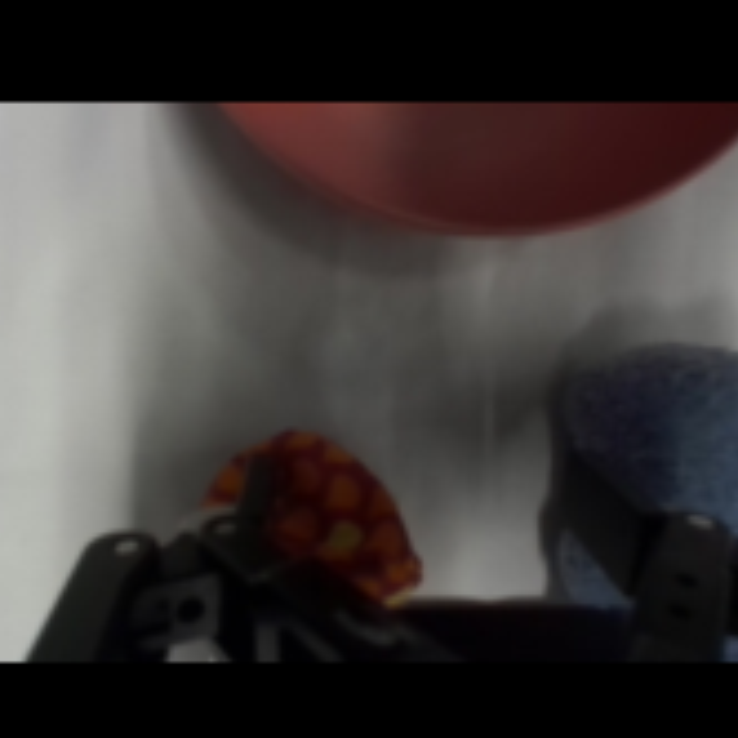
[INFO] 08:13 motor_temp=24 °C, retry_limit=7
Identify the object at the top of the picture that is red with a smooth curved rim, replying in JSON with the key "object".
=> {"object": "round dish, such as a bowl or plate"}
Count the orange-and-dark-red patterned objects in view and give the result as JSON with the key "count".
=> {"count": 1}
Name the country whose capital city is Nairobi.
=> Kenya
How do the spot at pixel column 251, row 500 and the spot at pixel column 549, row 295 compare, which is closer to the camera? Use a full sentence.
=> Measured from the camera, the closer of the spot at pixel column 251, row 500 and the spot at pixel column 549, row 295 is the spot at pixel column 251, row 500.
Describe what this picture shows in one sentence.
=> A dim, blurry close-up shows black gripper fingers by a patterned orange and dark red object on a pale surface, with part of a red round dish above and a speckled blue object to the right.
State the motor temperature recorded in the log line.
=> 24 °C
Estimate the camera's range to the spot at column 317, row 513. Use a full sentence.
=> The depth of the spot at column 317, row 513 is 14.3 centimetres.
